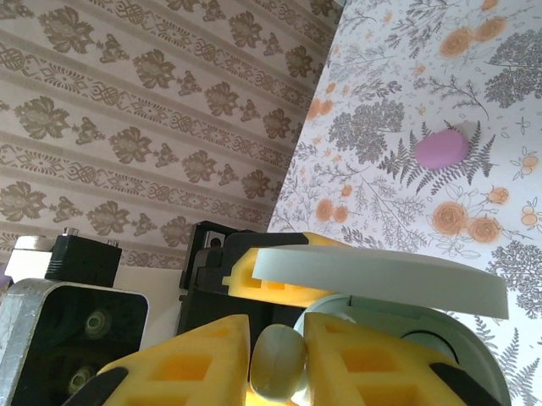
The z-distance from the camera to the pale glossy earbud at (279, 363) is 8.5 centimeters.
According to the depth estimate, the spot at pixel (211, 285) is 13.7 centimeters from the camera.
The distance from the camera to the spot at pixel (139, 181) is 62.1 centimeters.
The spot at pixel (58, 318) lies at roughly 10.0 centimeters from the camera.
